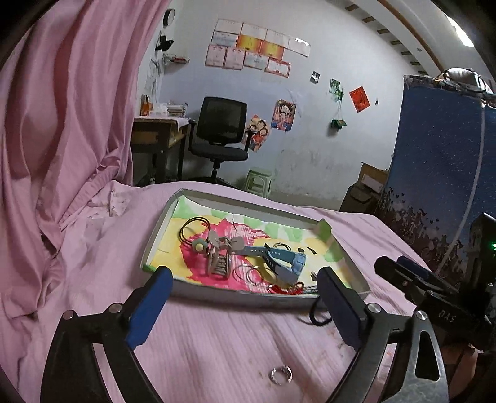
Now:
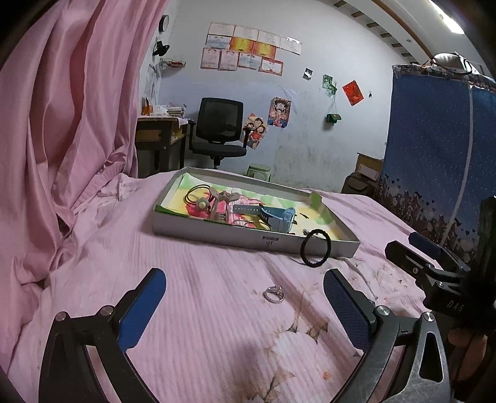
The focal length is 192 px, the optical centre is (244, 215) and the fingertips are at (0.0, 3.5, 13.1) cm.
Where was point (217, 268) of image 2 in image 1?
[217, 342]
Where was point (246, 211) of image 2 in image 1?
[249, 252]
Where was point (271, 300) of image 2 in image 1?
[277, 383]
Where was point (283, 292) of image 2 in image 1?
[291, 372]
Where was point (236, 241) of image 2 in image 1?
[239, 304]
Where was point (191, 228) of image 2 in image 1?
[187, 289]
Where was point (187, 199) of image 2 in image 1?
[181, 236]
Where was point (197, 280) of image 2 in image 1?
[196, 361]
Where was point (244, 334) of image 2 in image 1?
out of view
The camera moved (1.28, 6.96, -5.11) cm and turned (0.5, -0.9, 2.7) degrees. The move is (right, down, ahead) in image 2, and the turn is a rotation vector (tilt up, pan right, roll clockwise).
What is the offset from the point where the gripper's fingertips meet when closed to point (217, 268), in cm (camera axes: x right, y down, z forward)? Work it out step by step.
Match in image 1: (217, 342)
Lens distortion: too large to triangulate
Depth ≈ 20.7 cm
Right of the camera ≈ -3.1 cm
Down from the camera ≈ 5.9 cm
From the fingertips = (right, down, depth) - fingertips = (-3.1, 5.9, 20.7) - (0.0, 3.5, 13.1) = (-3.1, 2.4, 7.6) cm
Between the fingers? no
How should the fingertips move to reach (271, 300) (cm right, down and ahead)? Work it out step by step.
Match in image 1: (277, 383)
Lens distortion: too large to triangulate
Depth ≈ 17.2 cm
Right of the camera ≈ 2.6 cm
Down from the camera ≈ 8.3 cm
From the fingertips = (right, down, depth) - fingertips = (2.6, 8.3, 17.2) - (0.0, 3.5, 13.1) = (2.6, 4.8, 4.1) cm
Between the fingers? no
